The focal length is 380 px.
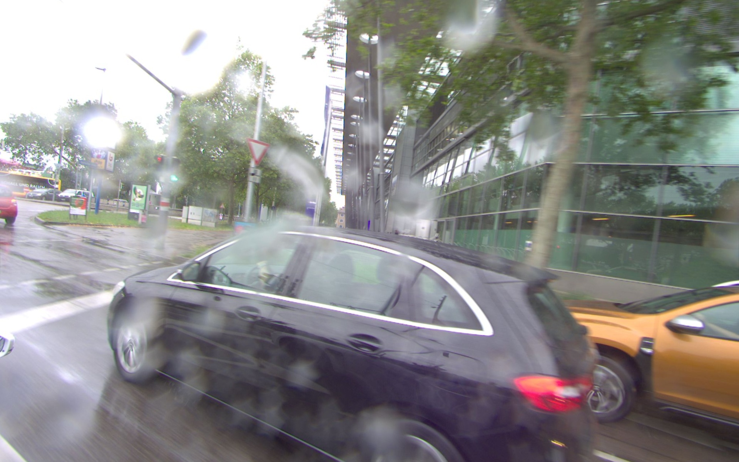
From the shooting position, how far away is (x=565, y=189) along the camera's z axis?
7.83 metres

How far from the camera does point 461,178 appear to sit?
28585mm

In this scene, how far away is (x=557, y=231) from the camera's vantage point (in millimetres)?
8058

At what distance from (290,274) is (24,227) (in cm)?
1699

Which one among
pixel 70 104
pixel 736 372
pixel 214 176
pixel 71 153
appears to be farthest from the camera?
pixel 70 104

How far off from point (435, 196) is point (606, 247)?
21736 mm

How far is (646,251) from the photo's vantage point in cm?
1472

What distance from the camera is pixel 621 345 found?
379 cm

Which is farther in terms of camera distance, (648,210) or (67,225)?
(67,225)

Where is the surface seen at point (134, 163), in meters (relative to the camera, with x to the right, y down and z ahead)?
(-43.75, -13.94, 70.35)

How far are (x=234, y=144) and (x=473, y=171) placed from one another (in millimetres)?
25618

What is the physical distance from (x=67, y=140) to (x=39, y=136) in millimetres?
4358

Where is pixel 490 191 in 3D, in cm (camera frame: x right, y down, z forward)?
(2103, -849, 6668)

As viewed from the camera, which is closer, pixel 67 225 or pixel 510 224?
pixel 67 225

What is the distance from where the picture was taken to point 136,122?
77.3 m

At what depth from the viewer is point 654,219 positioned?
48.1 ft

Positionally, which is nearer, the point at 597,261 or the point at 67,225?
the point at 597,261

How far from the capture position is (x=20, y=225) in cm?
1442

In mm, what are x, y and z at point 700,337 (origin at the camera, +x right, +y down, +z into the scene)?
(3109, 872, 3585)

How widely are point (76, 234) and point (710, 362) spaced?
18.7 meters

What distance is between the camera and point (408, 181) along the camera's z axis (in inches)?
2015

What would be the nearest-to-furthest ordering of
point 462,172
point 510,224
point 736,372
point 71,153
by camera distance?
point 736,372 < point 462,172 < point 510,224 < point 71,153

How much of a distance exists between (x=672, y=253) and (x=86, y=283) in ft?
59.4
